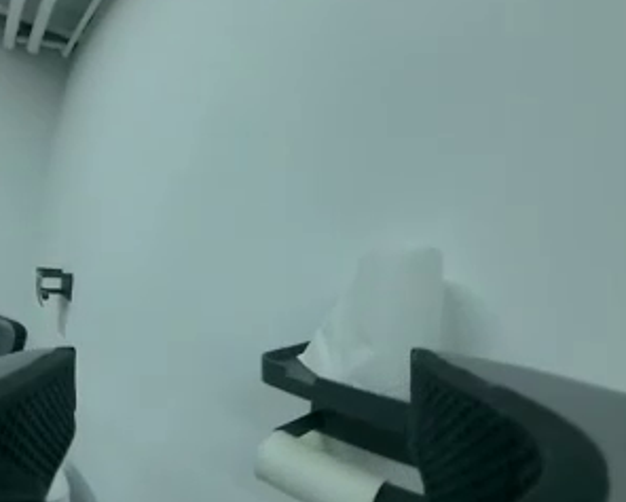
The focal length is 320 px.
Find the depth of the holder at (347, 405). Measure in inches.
8.3 in
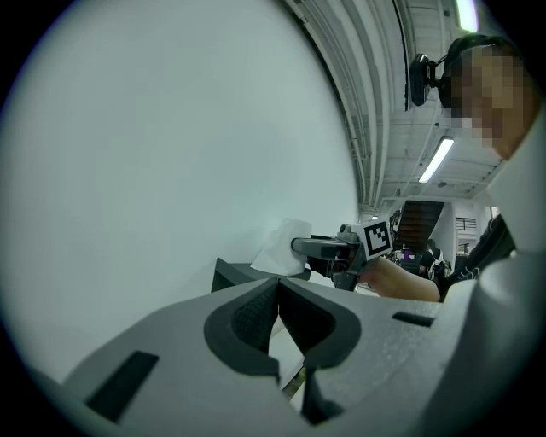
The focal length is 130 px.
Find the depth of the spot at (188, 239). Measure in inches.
6.1 in
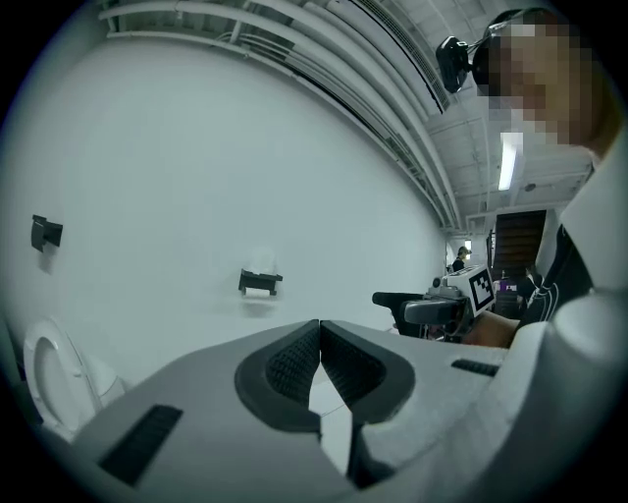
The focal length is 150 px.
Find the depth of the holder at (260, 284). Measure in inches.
25.9 in
